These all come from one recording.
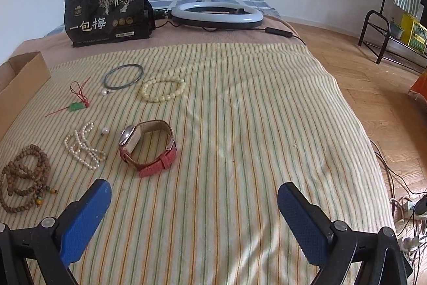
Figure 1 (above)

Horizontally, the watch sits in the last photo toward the left.
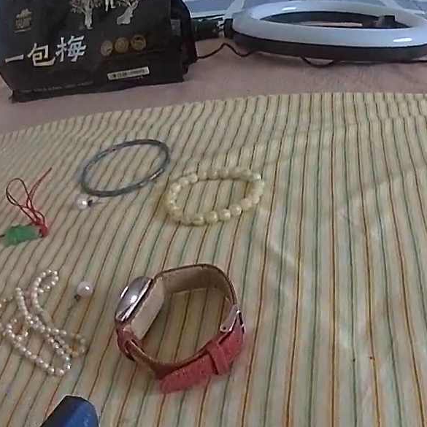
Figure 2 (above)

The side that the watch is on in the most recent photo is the left.
